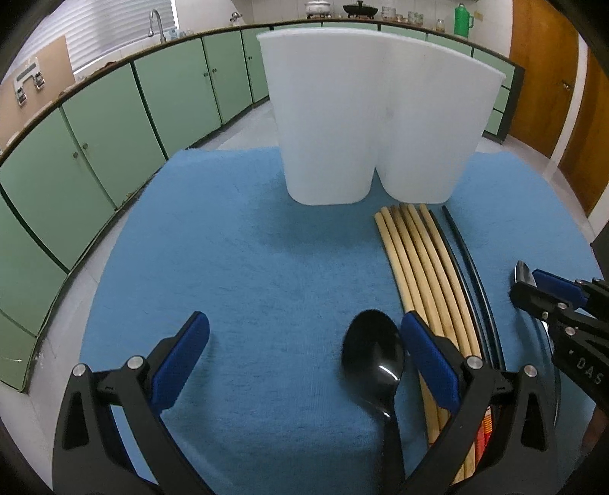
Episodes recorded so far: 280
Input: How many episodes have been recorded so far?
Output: 280 episodes
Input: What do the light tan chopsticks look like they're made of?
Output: Wood or bamboo
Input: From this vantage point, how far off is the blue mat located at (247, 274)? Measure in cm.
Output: 14.5
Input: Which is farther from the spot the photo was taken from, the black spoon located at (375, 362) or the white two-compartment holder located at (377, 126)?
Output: white two-compartment holder
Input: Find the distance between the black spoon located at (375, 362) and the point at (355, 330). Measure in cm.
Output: 1.8
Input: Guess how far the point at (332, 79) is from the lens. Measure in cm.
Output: 8.9
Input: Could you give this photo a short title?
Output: Utensils on a Blue Mat
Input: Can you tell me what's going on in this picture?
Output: Dark gripper jaws reach over a blue surface holding chopsticks, spoons and a white two-part container, in a kitchen with green cabinets.
